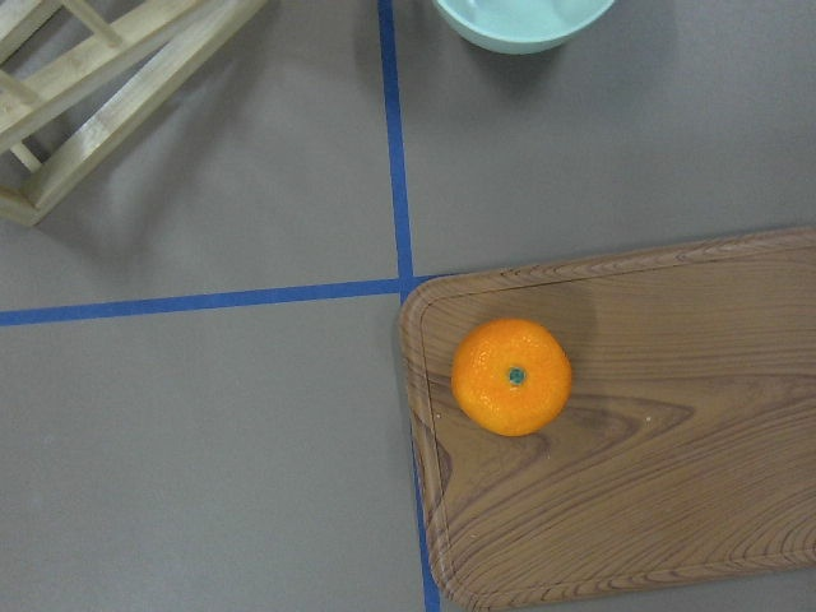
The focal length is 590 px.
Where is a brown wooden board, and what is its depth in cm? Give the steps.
Position in the image: (672, 472)
Endpoints: (603, 257), (648, 587)
Size in pixels = sqrt((648 - 603)^2 + (587 - 257)^2) = 333 px
True size ≈ 21.5 cm
Depth = focal length * true size / size in pixels = 590 * 21.5 / 333 = 38.1 cm
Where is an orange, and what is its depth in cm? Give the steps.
Position in the image: (511, 375)
Endpoints: (451, 377), (570, 377)
Size in pixels = 570 - 451 = 119 px
True size ≈ 7.0 cm
Depth = focal length * true size / size in pixels = 590 * 7.0 / 119 = 34.7 cm
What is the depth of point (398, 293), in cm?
40.6
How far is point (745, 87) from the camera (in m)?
0.41
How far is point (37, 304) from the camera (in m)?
0.41
